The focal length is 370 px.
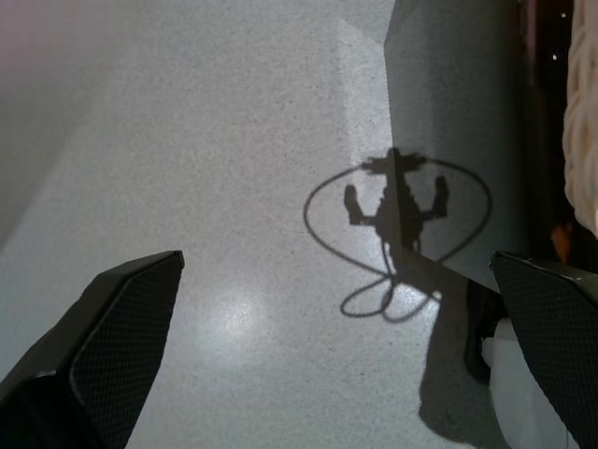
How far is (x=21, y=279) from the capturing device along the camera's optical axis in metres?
0.726

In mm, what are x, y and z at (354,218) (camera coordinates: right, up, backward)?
(82, 13, -515)

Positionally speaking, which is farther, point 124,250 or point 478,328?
point 124,250

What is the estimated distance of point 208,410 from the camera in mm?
609

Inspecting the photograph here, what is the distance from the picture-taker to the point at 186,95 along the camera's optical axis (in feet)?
1.911

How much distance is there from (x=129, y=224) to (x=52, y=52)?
35.2 centimetres

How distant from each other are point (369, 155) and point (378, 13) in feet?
0.618

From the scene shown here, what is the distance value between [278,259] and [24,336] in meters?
0.577

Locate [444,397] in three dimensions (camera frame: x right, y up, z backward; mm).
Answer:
(200, -229, -490)

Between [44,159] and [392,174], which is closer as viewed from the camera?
[392,174]

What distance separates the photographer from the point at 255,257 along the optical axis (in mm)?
567

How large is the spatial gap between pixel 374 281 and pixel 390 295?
0.029 m

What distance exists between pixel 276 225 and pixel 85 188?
1.236ft

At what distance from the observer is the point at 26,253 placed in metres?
0.719

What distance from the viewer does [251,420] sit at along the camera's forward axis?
58.4 centimetres

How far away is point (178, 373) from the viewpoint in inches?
24.56

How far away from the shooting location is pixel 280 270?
0.555 meters

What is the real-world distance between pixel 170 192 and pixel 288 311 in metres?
0.274

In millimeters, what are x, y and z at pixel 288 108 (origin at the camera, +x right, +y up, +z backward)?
(-11, 174, -532)

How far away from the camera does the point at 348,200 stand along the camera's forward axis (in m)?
0.516
